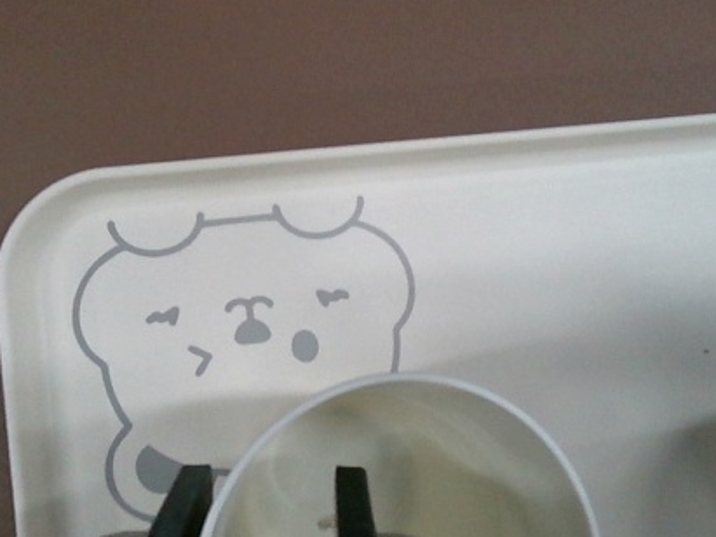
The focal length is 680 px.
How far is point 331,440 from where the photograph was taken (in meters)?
0.200

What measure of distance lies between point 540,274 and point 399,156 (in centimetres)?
6.0

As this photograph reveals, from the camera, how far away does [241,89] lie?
0.213 metres

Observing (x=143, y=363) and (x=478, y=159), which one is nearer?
(x=143, y=363)

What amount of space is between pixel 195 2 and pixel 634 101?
0.151 metres

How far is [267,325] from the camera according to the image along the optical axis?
20.4 centimetres

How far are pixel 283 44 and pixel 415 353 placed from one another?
107mm

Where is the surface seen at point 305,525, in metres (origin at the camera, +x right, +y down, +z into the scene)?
(-0.015, 0.075, 0.196)

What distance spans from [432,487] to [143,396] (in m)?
0.089

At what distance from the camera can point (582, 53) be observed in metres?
0.235

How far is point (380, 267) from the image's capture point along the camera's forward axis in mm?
212

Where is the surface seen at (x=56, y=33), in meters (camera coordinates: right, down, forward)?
(-0.094, -0.073, 0.205)

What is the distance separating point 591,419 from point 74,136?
18.5 cm

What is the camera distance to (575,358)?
0.221 m

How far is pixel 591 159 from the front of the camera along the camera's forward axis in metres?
0.229

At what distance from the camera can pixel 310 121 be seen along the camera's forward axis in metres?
0.216

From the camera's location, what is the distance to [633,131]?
22.7 cm

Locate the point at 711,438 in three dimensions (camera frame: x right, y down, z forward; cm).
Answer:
(11.5, 5.6, 22.6)

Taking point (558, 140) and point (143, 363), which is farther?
point (558, 140)

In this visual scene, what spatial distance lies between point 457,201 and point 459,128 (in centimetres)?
2.5

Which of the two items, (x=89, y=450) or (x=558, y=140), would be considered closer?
(x=89, y=450)
